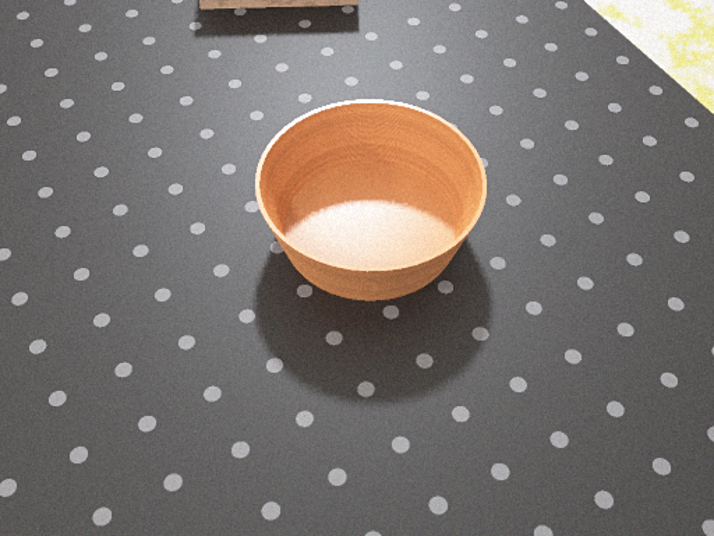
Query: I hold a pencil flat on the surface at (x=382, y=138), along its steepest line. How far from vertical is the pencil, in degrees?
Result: 16°
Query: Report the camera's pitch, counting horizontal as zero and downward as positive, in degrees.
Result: 53°
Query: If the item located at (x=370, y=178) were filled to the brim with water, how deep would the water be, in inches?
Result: 1.1 inches
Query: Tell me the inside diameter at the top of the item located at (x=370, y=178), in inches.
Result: 3.2 inches
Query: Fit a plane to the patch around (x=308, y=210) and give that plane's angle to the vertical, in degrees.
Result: 90°
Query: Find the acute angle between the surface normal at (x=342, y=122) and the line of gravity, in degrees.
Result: 75°
